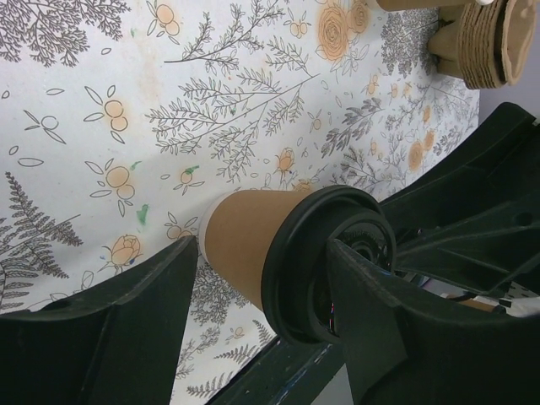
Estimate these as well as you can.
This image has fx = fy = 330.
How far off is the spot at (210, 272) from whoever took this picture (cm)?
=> 24.3 cm.
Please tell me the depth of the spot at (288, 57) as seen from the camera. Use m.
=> I'd estimate 0.251 m.
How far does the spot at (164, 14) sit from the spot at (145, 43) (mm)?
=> 20 mm
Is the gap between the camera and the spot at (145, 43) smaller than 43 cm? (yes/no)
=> Yes
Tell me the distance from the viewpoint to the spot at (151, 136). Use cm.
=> I'd estimate 19.3 cm.
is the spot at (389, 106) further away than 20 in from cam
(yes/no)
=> No
